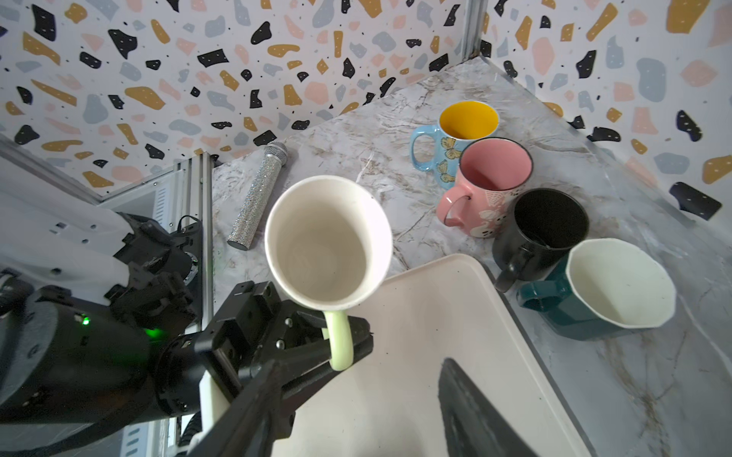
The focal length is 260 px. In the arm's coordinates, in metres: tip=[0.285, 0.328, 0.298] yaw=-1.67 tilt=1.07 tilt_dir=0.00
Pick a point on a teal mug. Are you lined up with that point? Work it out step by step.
Teal mug: at (608, 291)
Going straight down, the gripper lands at: (395, 400)
Gap right in the picture ≈ 0.243 m
Gap up in the picture ≈ 0.090 m
Picture right, in the arm's axes = (cos(yaw), sin(yaw)) = (cos(-1.67), sin(-1.67)) = (-0.099, -0.995)
Picture up, in the arm's axes = (-sin(yaw), cos(yaw)) = (0.995, -0.099)
Move = gap right × picture right + gap up × picture up = 0.243 × (-0.099, -0.995) + 0.090 × (0.995, -0.099) = (0.065, -0.251) m
Target = tip + move = (0.285, 0.328) + (0.065, -0.251) = (0.350, 0.077) m
Distance to move = √(0.065² + (-0.251)²) = 0.259 m
Lined up (within 0.02 m)? 0.259 ≥ 0.02, so no
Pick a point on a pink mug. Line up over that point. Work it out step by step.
Pink mug: at (496, 164)
Going straight down, the gripper lands at: (395, 400)
Gap right in the picture ≈ 0.171 m
Gap up in the picture ≈ 0.263 m
Picture right, in the arm's axes = (cos(yaw), sin(yaw)) = (cos(-1.67), sin(-1.67)) = (-0.099, -0.995)
Picture up, in the arm's axes = (-sin(yaw), cos(yaw)) = (0.995, -0.099)
Move = gap right × picture right + gap up × picture up = 0.171 × (-0.099, -0.995) + 0.263 × (0.995, -0.099) = (0.245, -0.196) m
Target = tip + move = (0.285, 0.328) + (0.245, -0.196) = (0.530, 0.132) m
Distance to move = √(0.245² + (-0.196)²) = 0.314 m
Lined up before moving (within 0.02 m)? 0.314 ≥ 0.02, so no
